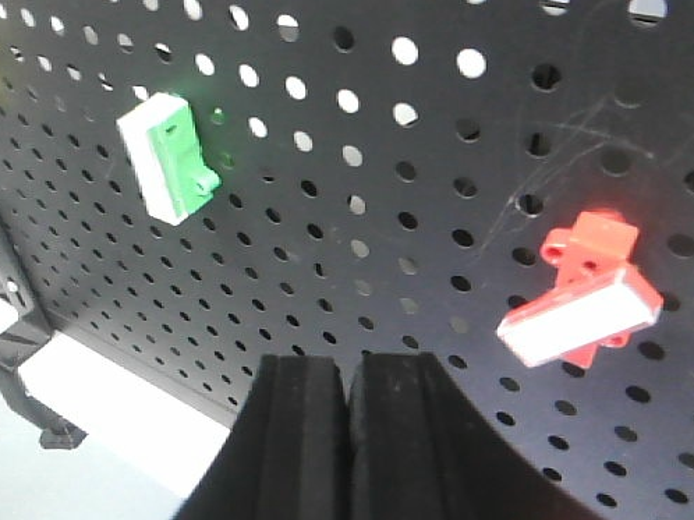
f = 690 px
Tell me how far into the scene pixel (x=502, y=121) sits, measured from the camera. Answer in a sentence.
The depth of pixel (x=502, y=121) is 16.0 centimeters.

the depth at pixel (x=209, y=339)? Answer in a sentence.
Pixel (x=209, y=339) lies at roughly 30.6 centimeters from the camera.

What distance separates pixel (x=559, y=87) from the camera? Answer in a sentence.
The camera is separated from pixel (x=559, y=87) by 14.7 centimeters.

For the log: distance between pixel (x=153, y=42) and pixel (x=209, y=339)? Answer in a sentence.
From pixel (x=153, y=42) to pixel (x=209, y=339) it is 14.0 centimeters.

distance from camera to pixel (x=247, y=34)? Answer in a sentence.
Relative to the camera, pixel (x=247, y=34) sits at a depth of 18.6 centimeters.

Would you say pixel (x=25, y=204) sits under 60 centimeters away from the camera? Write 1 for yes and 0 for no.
1

